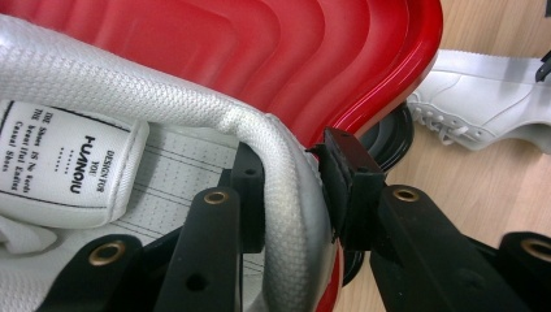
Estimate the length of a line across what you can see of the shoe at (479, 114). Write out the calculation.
True span ≈ 12.5 cm
Opposite edges: (476, 150), (485, 54)
Span in the image = sqrt((485 - 476)^2 + (150 - 54)^2) = 96 px
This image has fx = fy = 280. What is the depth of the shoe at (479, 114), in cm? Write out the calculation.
Depth = focal length * true span / span in the image = 280 * 12.5 / 96 = 36.5 cm
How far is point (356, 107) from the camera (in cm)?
17.1
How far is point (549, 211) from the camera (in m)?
0.370
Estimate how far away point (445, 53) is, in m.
0.359
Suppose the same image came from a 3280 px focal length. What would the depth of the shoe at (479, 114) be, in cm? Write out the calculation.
Depth = focal length * true span / span in the image = 3280 * 12.5 / 96 = 427.1 cm
